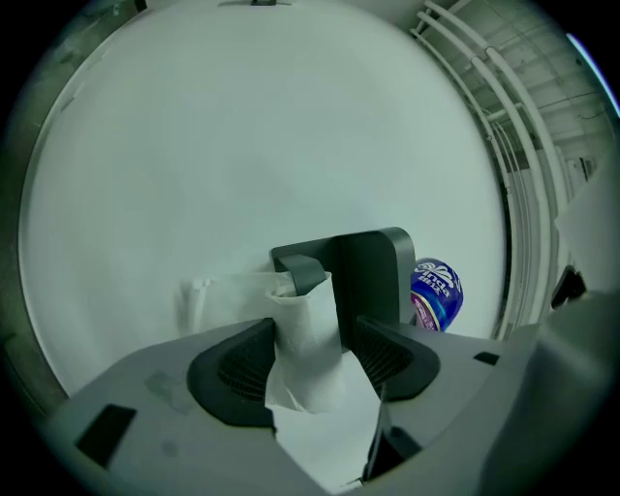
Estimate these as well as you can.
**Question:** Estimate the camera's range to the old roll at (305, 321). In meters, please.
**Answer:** Around 0.074 meters.

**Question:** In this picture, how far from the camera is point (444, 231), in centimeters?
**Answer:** Around 28.1 centimeters.

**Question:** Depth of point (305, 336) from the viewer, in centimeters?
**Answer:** Around 7.5 centimeters.

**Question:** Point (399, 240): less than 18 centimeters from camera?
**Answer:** Yes.

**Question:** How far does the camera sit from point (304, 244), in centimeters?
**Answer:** Around 15.4 centimeters.

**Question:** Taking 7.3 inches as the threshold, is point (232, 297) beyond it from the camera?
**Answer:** No.

